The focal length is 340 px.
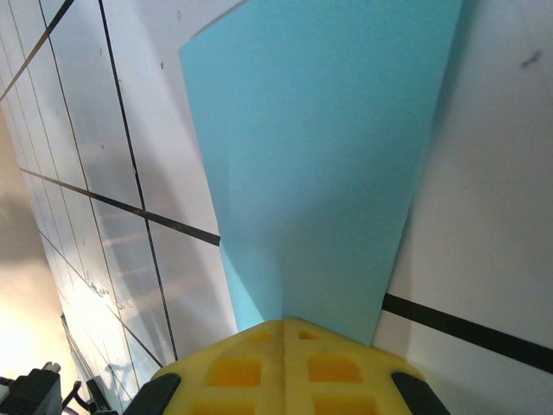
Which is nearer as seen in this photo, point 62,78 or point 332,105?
point 332,105

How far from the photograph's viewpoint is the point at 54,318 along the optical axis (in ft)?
2.15

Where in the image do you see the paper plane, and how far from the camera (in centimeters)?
[320, 156], 7.0 centimeters

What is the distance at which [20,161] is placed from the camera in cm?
50.0

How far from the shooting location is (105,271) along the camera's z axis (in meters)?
0.25

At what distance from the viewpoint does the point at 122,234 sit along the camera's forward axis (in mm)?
195

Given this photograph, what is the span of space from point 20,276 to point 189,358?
0.70 meters

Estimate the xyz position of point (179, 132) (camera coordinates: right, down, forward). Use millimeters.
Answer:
(-32, -26, 113)

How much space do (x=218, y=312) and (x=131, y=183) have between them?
0.251ft

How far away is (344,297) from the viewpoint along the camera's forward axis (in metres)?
0.07

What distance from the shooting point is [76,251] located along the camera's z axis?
1.076 feet

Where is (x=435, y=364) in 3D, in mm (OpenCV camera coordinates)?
(29, 28, 63)

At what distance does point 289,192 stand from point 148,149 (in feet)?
0.26

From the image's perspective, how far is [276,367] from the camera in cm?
6.6

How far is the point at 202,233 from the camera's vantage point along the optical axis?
0.12 m

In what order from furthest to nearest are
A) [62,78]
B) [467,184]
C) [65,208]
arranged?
1. [65,208]
2. [62,78]
3. [467,184]

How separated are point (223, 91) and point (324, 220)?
0.04 metres

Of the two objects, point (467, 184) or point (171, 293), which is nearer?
point (467, 184)
